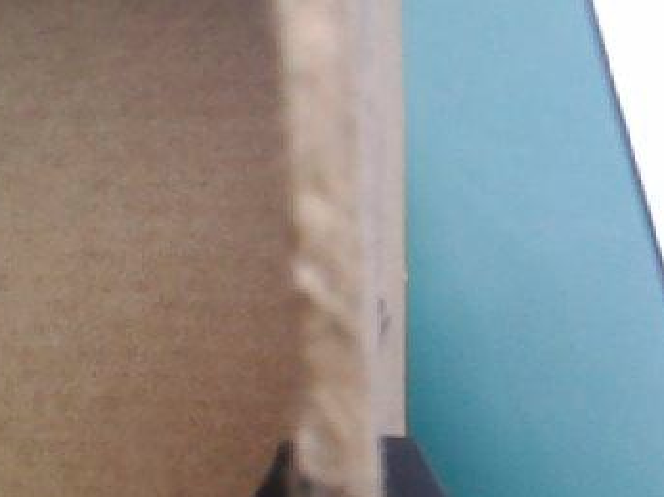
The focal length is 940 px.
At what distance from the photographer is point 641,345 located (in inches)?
9.60

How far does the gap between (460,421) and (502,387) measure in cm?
1.4

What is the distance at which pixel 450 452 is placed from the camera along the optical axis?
0.798ft

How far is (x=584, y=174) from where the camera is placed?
25.0cm

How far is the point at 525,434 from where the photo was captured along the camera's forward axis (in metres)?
0.243

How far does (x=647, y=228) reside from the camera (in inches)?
9.81

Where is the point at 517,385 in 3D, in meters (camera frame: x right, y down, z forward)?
(0.048, 0.035, 0.244)

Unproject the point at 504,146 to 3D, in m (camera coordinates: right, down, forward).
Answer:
(0.046, -0.027, 0.253)

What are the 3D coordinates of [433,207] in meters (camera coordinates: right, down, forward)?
(0.027, -0.011, 0.252)

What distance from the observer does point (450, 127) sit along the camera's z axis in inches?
10.01

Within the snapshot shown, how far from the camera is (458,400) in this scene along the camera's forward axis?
24.5 centimetres

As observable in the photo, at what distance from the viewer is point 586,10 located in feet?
0.841

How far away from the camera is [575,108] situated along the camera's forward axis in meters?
0.253
